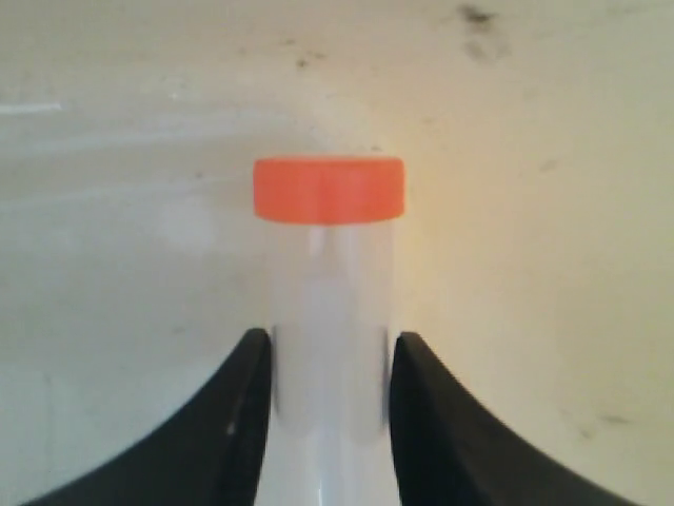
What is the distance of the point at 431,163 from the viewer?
6.54 inches

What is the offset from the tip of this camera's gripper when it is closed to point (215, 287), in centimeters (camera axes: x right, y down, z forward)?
(-3.6, -1.5, 3.7)

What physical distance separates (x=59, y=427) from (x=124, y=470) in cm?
9.5

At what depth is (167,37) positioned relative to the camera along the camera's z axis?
5.40 inches

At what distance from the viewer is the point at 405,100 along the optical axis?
0.526 feet

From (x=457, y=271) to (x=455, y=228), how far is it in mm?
15

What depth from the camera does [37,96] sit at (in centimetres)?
12.8

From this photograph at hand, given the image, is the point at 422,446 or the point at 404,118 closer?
the point at 422,446

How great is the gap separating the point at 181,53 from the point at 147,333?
0.078 m

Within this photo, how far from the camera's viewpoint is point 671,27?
19.9cm

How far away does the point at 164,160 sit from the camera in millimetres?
146

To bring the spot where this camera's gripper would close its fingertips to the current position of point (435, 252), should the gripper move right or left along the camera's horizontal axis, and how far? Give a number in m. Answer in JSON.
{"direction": "right", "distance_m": 0.034}

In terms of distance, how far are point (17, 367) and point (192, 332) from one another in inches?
1.74

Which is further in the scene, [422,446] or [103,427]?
[103,427]

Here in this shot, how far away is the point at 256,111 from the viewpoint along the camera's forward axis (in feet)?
0.498

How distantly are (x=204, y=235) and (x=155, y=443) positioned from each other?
0.295 feet

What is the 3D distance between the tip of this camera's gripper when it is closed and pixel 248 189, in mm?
63

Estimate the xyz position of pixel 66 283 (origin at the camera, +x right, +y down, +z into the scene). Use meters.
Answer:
(-0.070, 0.014, 0.136)

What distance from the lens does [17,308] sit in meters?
0.133

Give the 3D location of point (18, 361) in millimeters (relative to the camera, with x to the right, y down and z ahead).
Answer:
(-82, 34, 135)

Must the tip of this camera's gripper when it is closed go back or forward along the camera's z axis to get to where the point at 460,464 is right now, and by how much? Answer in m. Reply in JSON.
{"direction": "back", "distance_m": 0.051}

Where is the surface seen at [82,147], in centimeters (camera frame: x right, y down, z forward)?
(-6.4, -2.1, 13.2)

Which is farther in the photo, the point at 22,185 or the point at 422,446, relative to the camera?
the point at 22,185

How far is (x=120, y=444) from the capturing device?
14.4 cm

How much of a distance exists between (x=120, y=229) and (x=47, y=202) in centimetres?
1.8
